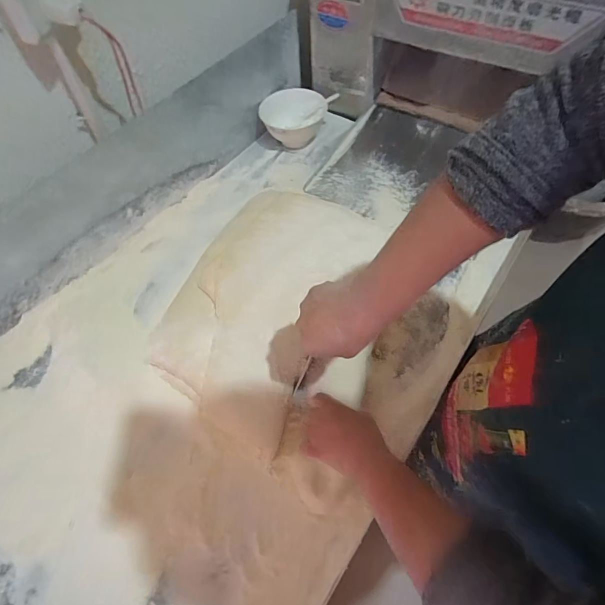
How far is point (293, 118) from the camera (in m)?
0.786
